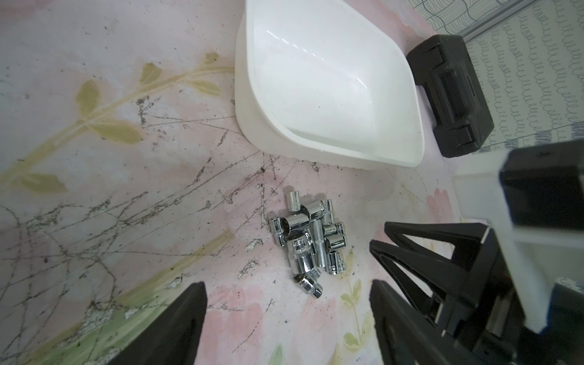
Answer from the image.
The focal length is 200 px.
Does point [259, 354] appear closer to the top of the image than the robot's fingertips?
No.
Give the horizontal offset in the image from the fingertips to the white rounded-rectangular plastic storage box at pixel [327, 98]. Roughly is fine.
Right by 0.05 meters.
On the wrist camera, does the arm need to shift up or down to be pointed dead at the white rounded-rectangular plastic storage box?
Up.
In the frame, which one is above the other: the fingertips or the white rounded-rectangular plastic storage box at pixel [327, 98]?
The white rounded-rectangular plastic storage box at pixel [327, 98].
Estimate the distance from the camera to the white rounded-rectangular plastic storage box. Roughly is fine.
0.27 meters.
